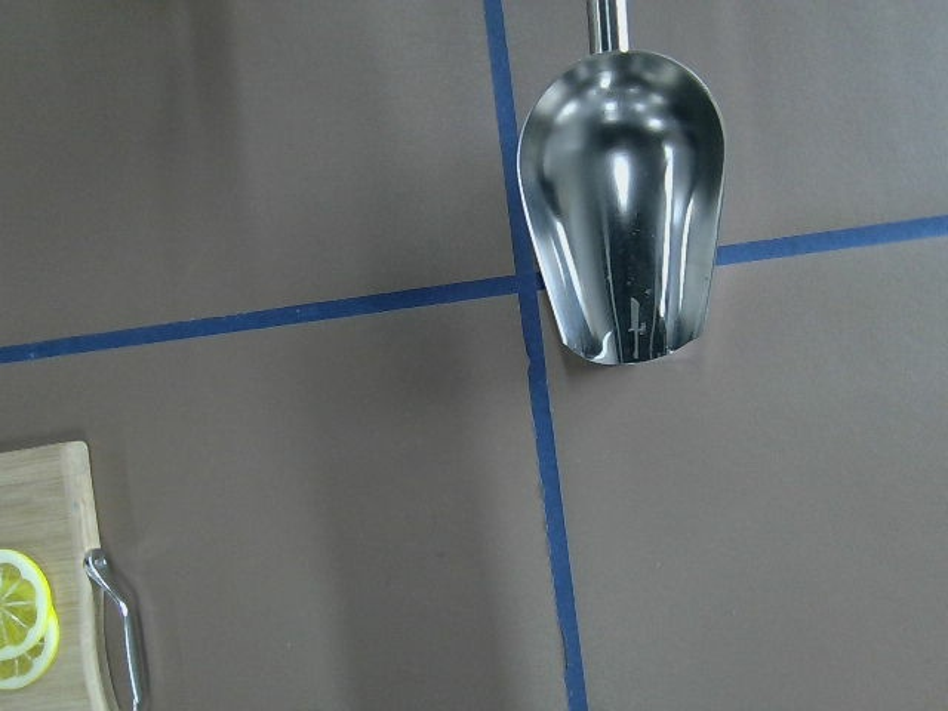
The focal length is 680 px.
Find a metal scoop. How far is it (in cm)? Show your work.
Location: (619, 159)
Endpoints: (520, 182), (722, 182)
Span in pixels = 722 - 520 = 202 px
Physical span ≈ 9.4 cm
Depth = focal length × physical span / span in pixels = 680 × 9.4 / 202 = 31.6 cm
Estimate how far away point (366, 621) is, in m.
0.37
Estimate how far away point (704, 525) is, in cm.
35.2
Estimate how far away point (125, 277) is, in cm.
39.3
